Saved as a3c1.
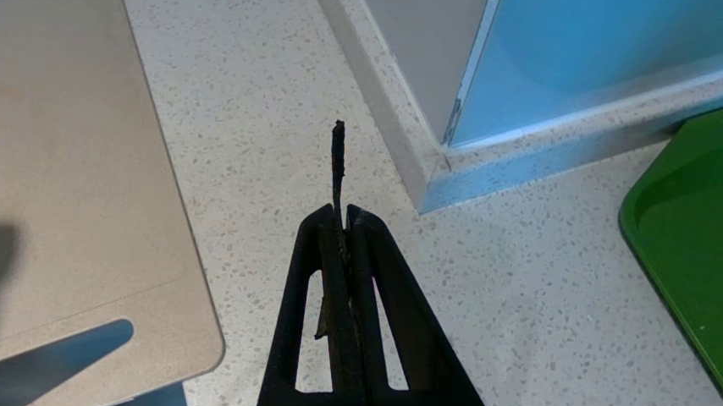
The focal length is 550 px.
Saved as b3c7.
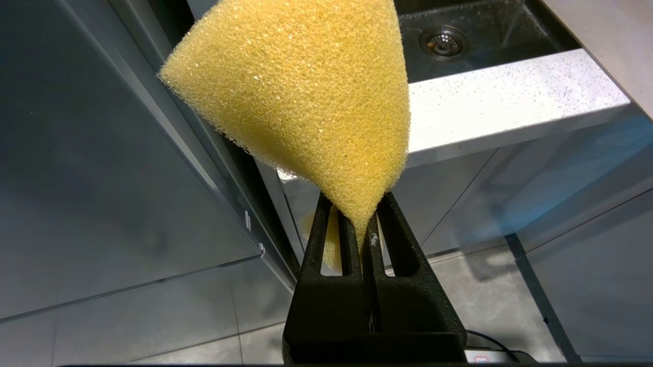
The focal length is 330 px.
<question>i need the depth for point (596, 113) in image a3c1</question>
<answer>14.4 inches</answer>
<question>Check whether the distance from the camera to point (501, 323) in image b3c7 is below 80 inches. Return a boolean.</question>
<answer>true</answer>
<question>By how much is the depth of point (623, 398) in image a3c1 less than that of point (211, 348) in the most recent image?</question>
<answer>28.8 inches</answer>
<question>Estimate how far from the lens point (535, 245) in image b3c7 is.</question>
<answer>41.2 inches</answer>
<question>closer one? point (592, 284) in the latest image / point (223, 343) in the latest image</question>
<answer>point (592, 284) in the latest image</answer>
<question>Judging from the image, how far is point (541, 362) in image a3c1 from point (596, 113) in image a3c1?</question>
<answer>6.3 inches</answer>
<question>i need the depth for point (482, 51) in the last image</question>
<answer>30.0 inches</answer>
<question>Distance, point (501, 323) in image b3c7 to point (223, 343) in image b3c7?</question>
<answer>36.6 inches</answer>
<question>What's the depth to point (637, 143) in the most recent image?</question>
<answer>23.4 inches</answer>
